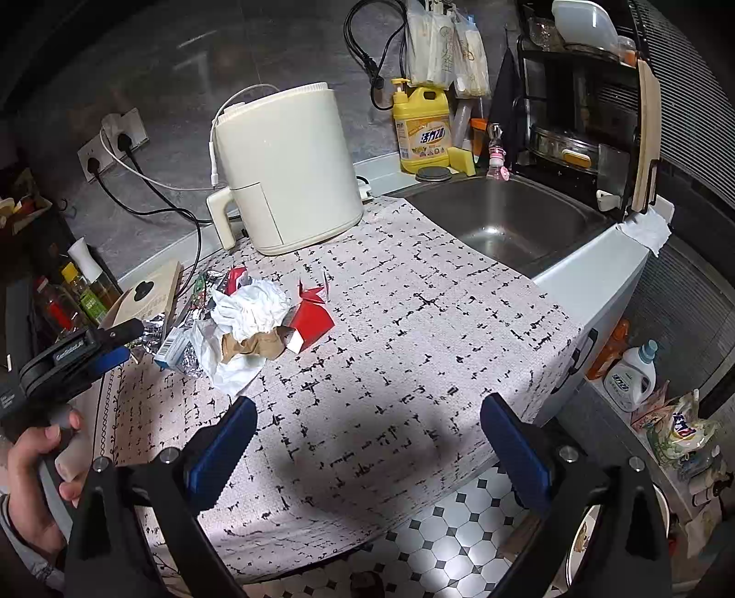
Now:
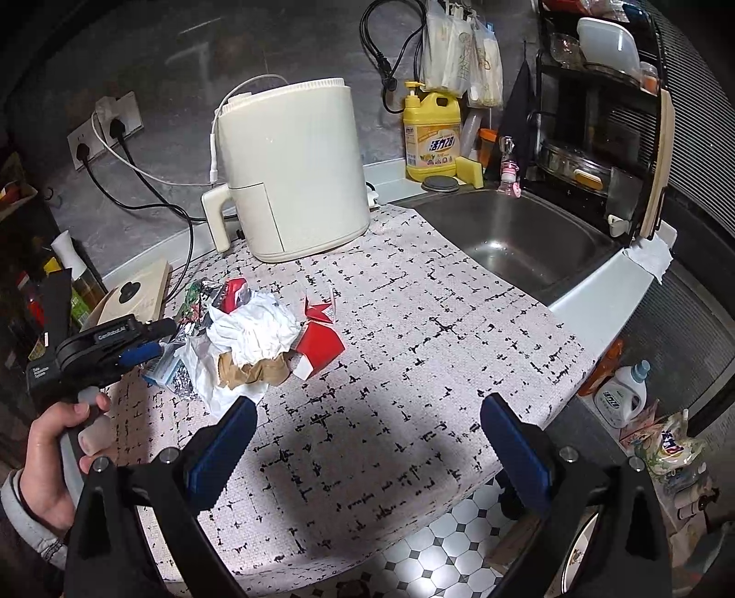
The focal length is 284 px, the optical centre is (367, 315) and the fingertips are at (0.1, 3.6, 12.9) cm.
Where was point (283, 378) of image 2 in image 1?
[278, 352]
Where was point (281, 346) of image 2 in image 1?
[274, 321]
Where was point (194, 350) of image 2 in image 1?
[200, 331]
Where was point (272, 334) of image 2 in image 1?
[266, 311]
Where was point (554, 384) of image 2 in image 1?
[535, 350]
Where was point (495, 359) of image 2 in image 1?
[475, 328]
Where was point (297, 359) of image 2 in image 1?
[291, 335]
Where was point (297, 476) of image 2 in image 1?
[287, 438]
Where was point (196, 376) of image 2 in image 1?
[202, 353]
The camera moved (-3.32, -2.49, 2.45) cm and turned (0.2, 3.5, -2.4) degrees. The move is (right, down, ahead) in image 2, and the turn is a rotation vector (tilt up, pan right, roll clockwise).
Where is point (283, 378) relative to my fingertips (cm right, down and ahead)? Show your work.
Match in image 1: (278, 352)
Lens distortion: too large to triangulate
Depth by eye ~ 26.1 cm
Right of the camera ~ -8.2 cm
Down from the camera ~ 6.1 cm
Offset = (right, down, depth) - fingertips = (-8.2, 6.1, 26.1) - (0.1, 3.6, 12.9) = (-8.3, 2.5, 13.2) cm
Between the fingers? no
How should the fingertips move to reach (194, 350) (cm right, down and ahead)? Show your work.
Match in image 1: (200, 331)
Lens distortion: too large to triangulate
Depth by eye ~ 24.8 cm
Right of the camera ~ -17.7 cm
Down from the camera ~ 3.6 cm
Offset = (right, down, depth) - fingertips = (-17.7, 3.6, 24.8) - (0.1, 3.6, 12.9) = (-17.8, 0.0, 11.9) cm
Between the fingers? no
